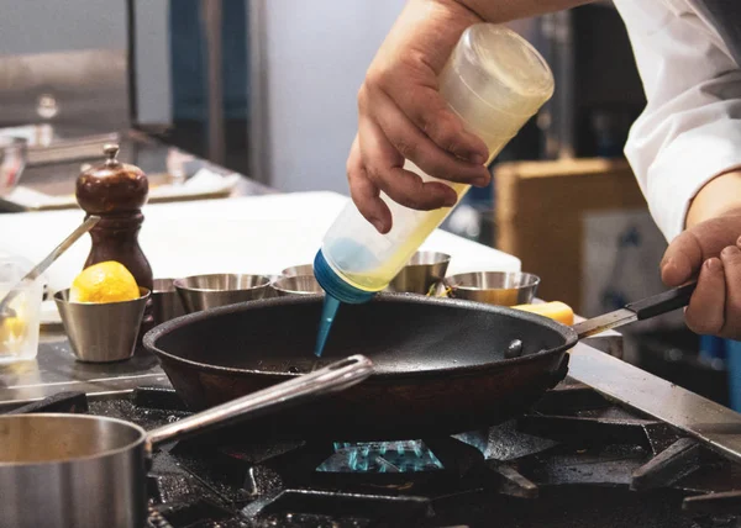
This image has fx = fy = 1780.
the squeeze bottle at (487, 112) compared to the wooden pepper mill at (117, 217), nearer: squeeze bottle
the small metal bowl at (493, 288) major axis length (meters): 0.07
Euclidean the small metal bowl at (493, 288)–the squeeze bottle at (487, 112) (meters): 0.32
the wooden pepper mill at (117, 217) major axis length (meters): 0.16
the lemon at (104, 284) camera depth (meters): 1.41
